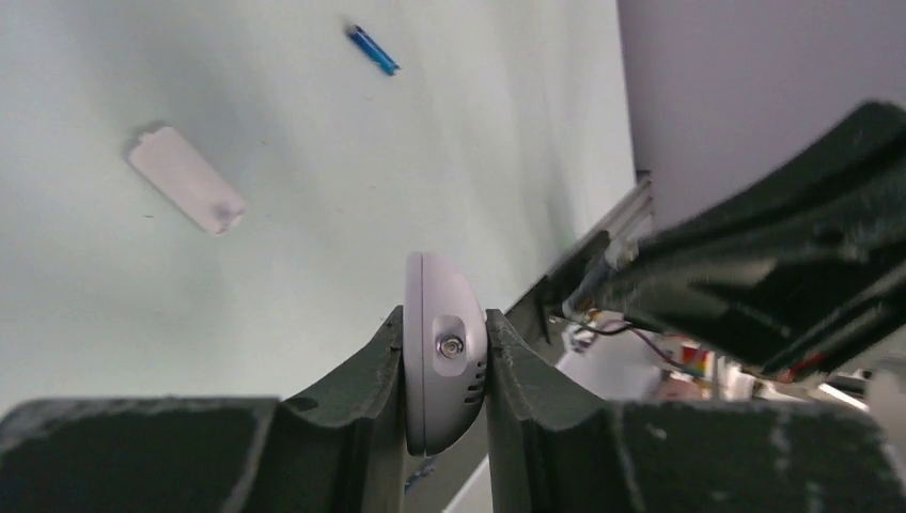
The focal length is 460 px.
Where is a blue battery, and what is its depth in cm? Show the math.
Location: (357, 34)
Edges: (348, 26), (394, 72)
Span in pixels = √((394 − 348)² + (72 − 26)²) = 65 px
Physical span ≈ 4.4 cm
Depth = focal length × physical span ÷ span in pixels = 460 × 4.4 ÷ 65 = 31.1 cm
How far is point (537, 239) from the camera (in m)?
0.533
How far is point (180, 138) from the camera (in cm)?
24.1
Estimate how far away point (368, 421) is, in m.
0.061
